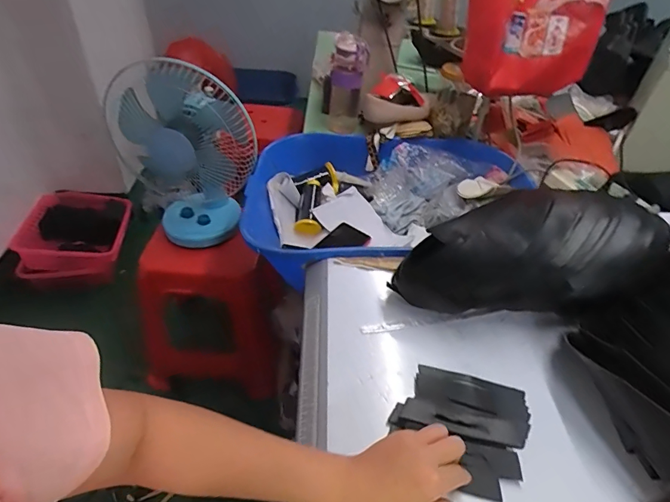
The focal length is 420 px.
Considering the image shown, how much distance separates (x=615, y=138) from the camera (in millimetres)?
1097

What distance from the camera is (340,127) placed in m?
1.125

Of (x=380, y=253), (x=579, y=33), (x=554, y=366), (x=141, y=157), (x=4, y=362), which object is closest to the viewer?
(x=4, y=362)

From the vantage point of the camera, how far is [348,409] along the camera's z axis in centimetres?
49.9

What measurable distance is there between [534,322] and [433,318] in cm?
14.8

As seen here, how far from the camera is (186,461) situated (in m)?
0.386

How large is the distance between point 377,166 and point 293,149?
0.699 ft

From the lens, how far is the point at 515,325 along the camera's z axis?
0.602 metres

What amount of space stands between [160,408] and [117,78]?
69.1 centimetres

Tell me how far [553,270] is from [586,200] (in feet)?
0.351

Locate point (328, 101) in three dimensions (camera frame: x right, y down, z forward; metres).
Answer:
(-0.017, -0.388, 1.077)

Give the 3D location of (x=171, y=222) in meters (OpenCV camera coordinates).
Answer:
(-0.444, -0.078, 1.129)

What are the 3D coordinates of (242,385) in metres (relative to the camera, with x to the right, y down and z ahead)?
(-0.274, 0.398, 1.234)

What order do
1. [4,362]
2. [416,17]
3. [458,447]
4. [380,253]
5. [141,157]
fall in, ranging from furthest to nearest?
[416,17]
[141,157]
[380,253]
[458,447]
[4,362]

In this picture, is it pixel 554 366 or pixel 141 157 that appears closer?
pixel 554 366

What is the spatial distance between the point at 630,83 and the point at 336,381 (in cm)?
155.2

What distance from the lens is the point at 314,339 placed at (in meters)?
0.574

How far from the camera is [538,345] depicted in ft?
1.918

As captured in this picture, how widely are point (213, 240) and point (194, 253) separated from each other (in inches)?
2.34

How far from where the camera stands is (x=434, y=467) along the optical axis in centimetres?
38.1

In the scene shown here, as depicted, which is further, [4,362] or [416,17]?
[416,17]

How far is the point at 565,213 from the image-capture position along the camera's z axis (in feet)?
1.773

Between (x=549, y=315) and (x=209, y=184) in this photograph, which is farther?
(x=209, y=184)
